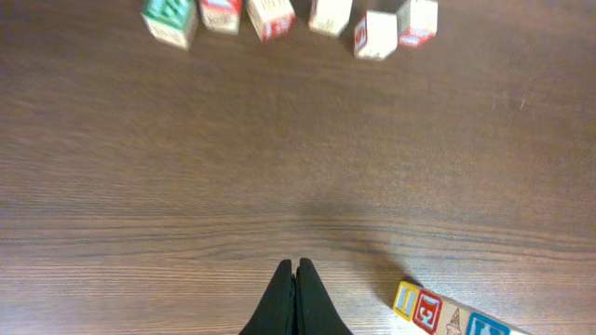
Operator: Which of pixel (161, 133) and pixel (480, 52) is the camera farther from? Reply in plain English.
Robot: I think pixel (480, 52).
Operator: What's the range from the camera to pixel (572, 288) in millimetres? Reply in plain English.
Robot: It's roughly 348 mm from the lens.
Operator: distance camera pixel (74, 235)
Answer in millimetres. Reply in plain English.
Robot: The camera is 234 mm from pixel (74, 235).
Operator: How far is pixel (361, 213) from me, looking through this camera in millimetres? Reply in plain English.
Robot: It's 292 mm away.
Operator: How far is pixel (480, 52) to pixel (361, 213) in millimetres? Reply in plain English.
Robot: Just about 233 mm.
Operator: How far does the camera sit from pixel (241, 154) in millimetres? Reply in plain English.
Robot: 269 mm from the camera.
